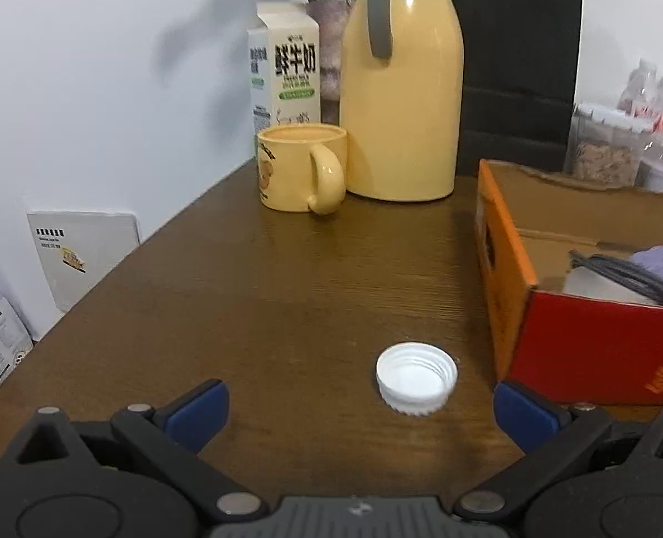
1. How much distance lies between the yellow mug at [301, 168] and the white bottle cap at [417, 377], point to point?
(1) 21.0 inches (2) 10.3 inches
(2)
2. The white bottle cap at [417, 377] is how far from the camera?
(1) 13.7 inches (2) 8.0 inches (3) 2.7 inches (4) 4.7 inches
(2)
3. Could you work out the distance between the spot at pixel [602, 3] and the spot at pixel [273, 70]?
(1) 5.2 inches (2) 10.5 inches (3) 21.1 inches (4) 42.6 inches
(3)
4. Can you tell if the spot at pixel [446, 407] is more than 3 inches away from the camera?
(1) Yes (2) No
(1)
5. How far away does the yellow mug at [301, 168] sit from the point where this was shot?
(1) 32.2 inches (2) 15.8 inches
(2)
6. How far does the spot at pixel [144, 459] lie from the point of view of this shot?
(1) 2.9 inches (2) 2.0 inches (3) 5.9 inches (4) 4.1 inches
(1)
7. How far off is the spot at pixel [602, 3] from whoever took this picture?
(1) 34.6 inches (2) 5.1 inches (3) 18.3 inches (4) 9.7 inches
(3)
